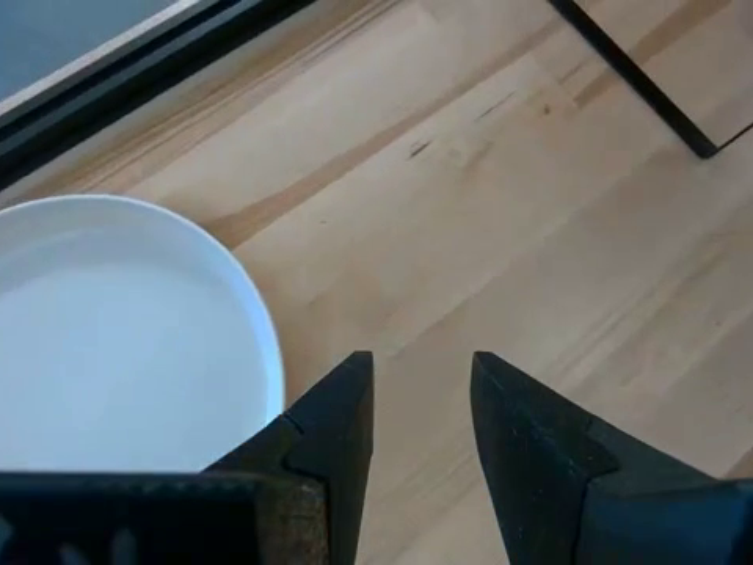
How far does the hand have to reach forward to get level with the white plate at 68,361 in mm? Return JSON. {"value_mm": 109}
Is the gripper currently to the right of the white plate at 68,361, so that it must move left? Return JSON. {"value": true}
